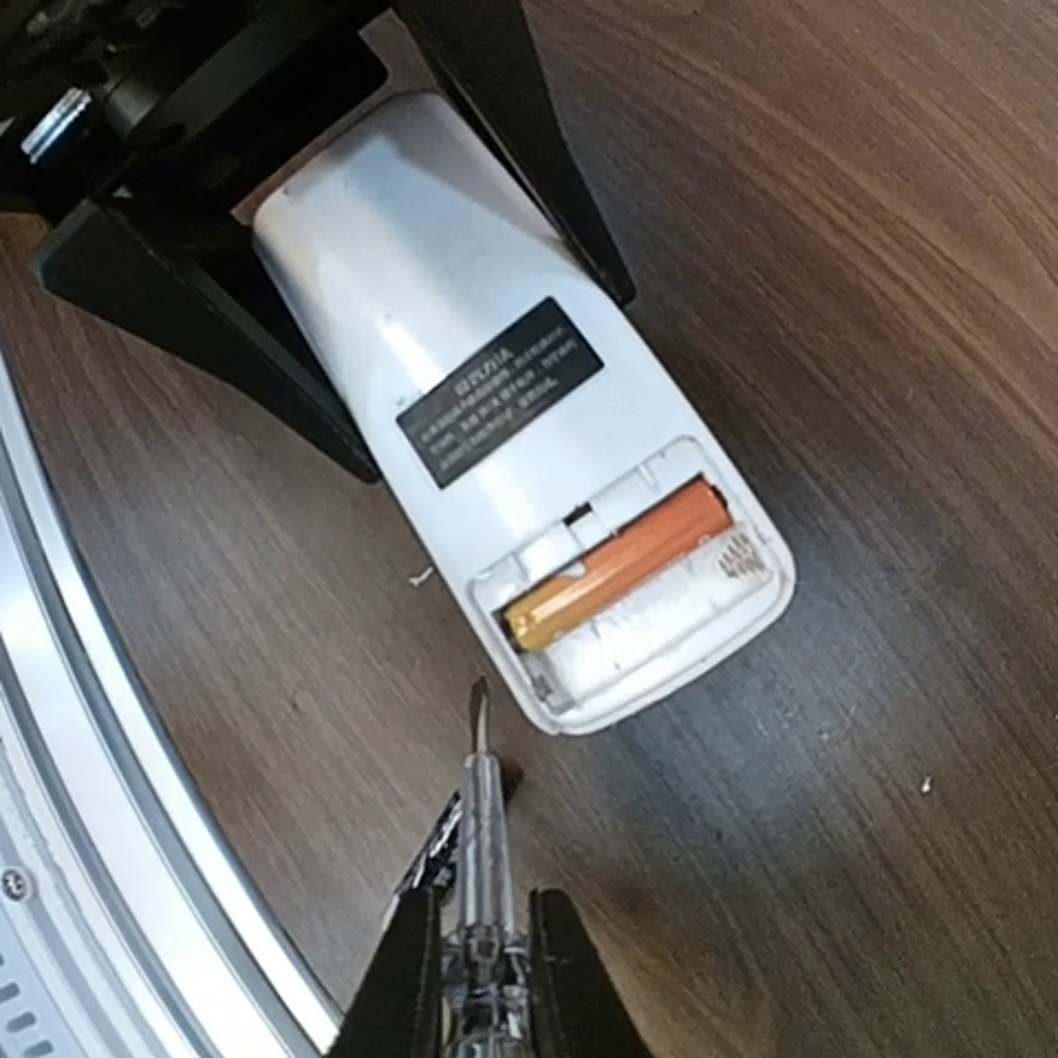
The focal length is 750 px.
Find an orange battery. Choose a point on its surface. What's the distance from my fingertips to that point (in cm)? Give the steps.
Where the fingertips would meet: at (485, 924), depth ≈ 9.2 cm
Orange battery: at (666, 534), depth ≈ 12.3 cm
Ahead = object depth − fingertip depth = 12.3 − 9.2 = 3.1 cm
Right of the fingertips ≈ 3.1 cm
Down from the fingertips ≈ -5.3 cm
Total distance = √(ahead² + right² + down²) = √(3.1² + 3.1² + (-5.3)²) = 6.9 cm
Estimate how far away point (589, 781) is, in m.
0.17
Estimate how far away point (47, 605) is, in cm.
20.5
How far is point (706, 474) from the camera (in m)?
0.12
